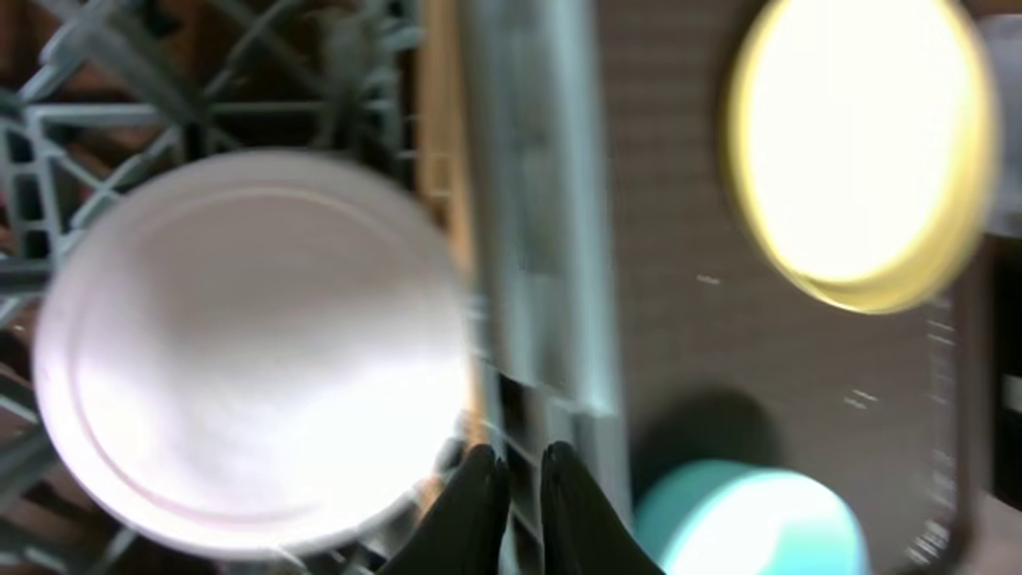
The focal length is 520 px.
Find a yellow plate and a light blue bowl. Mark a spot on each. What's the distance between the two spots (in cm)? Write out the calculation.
Yellow plate: at (864, 134), depth ~ 29.6 cm
Light blue bowl: at (789, 519), depth ~ 27.2 cm
Gap across the image ~ 21.8 cm
Depth gap = 29.6 - 27.2 = 2.4 cm
Total distance = sqrt(gap across the image**2 + depth gap**2) = sqrt(21.8**2 + 2.4**2) = 21.9 cm
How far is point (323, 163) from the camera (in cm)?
12.7
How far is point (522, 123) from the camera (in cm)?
16.2
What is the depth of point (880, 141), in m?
0.300
